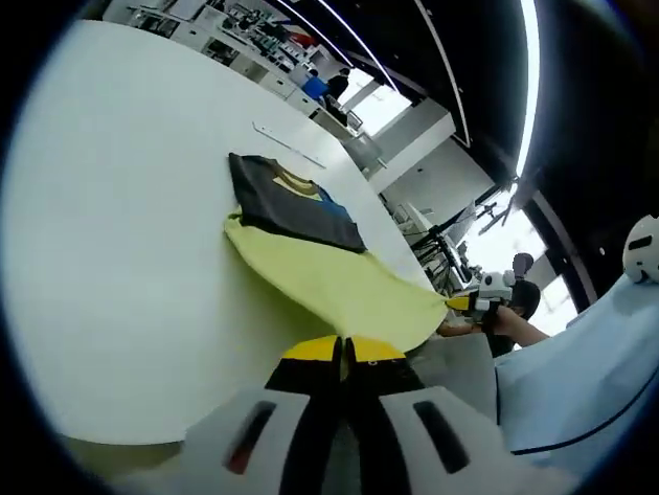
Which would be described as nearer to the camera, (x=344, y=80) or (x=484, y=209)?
(x=484, y=209)

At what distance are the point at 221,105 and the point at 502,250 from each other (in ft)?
15.91

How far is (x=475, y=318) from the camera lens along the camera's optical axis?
0.39m

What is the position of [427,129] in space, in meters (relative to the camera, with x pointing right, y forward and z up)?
(1.940, 3.669, 2.381)

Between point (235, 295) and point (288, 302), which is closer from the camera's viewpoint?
point (235, 295)

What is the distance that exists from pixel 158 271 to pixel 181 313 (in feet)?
0.15

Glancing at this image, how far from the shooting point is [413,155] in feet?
13.67

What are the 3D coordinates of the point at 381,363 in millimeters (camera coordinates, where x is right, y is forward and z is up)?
(22, 85, -50)

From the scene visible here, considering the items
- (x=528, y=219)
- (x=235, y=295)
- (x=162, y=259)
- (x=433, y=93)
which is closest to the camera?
(x=162, y=259)

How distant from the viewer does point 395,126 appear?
4.07 metres

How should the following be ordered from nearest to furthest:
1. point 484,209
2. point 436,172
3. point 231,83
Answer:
point 231,83 < point 484,209 < point 436,172

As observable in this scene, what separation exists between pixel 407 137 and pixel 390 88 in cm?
249.0

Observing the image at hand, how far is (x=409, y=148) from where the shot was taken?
3955 mm

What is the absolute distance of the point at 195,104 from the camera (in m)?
0.34

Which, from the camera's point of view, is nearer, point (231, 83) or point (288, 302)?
point (288, 302)

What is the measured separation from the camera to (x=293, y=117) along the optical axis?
0.86m

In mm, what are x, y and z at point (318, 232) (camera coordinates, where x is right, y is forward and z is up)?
(-19, 373, 25)

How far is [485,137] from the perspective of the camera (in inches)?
124.73

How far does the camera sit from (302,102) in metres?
2.12

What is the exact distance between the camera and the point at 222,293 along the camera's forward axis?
0.20m

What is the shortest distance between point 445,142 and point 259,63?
4566mm

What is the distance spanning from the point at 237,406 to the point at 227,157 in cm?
38.2

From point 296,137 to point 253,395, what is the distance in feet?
2.53
